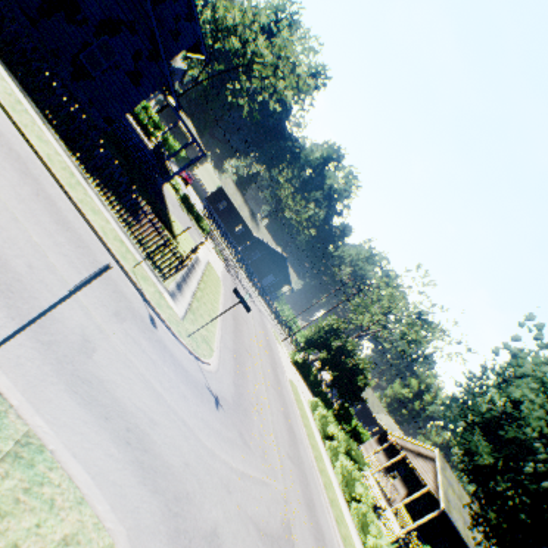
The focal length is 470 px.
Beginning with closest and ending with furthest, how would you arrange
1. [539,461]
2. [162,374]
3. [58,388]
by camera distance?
1. [58,388]
2. [162,374]
3. [539,461]

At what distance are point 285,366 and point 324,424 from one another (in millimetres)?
8627

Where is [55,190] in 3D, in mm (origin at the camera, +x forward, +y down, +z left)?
(13270, -2317, 6278)

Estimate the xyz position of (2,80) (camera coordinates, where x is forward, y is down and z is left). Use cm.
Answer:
(1494, -605, 865)

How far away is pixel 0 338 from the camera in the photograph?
6.61 meters

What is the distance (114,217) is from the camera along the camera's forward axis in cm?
1725

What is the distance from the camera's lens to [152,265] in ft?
59.1

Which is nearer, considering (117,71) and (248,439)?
(248,439)

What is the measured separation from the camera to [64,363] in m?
7.78

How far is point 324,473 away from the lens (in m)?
24.8

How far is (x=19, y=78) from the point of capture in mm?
16722

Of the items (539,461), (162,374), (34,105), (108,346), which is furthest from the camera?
(539,461)

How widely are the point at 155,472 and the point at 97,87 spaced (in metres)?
20.0

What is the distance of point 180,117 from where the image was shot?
28920mm

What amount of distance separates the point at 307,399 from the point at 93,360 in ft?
112

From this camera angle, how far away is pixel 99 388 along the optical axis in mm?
8346

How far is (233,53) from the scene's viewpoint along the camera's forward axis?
60120 mm

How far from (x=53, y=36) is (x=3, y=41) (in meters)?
5.49

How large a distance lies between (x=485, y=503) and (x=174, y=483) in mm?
21169

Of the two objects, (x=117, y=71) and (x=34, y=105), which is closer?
(x=34, y=105)

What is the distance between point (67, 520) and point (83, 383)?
2.95 meters

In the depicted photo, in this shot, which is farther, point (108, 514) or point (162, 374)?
point (162, 374)

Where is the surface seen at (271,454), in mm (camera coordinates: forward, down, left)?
(17084, 6804, 133)
